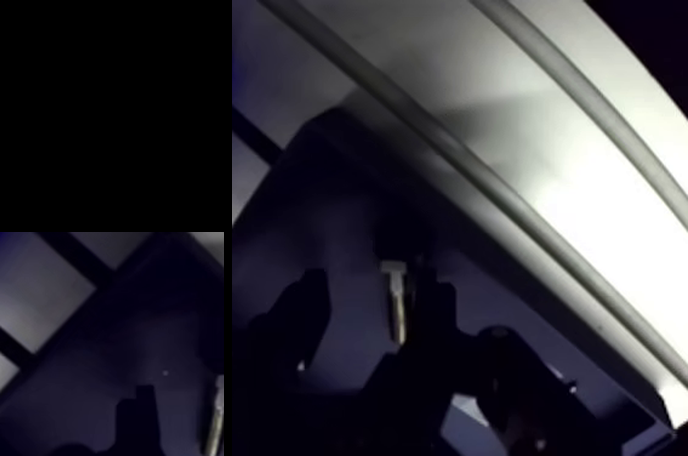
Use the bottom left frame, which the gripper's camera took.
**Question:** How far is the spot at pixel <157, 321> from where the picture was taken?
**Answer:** I'd estimate 15.6 centimetres.

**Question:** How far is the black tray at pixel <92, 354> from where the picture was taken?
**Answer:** I'd estimate 16.4 centimetres.

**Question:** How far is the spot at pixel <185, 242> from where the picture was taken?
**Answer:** I'd estimate 14.1 centimetres.

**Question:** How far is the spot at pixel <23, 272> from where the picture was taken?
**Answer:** I'd estimate 18.2 centimetres.

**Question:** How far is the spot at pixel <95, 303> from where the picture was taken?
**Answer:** I'd estimate 15.7 centimetres.

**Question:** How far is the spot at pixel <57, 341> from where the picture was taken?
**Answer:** I'd estimate 16.3 centimetres.

